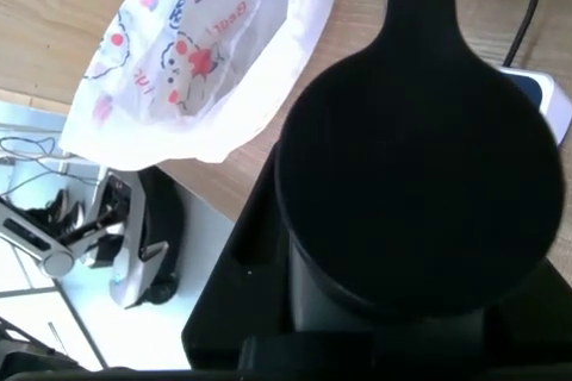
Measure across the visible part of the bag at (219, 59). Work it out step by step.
True size ≈ 19.5 cm
Opposite edges: (119, 9), (287, 94)
Size in the image = √((287 − 119)² + (94 − 9)²) = 188 px
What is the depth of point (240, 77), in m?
0.45
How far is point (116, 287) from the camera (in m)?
1.76
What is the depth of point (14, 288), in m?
2.79
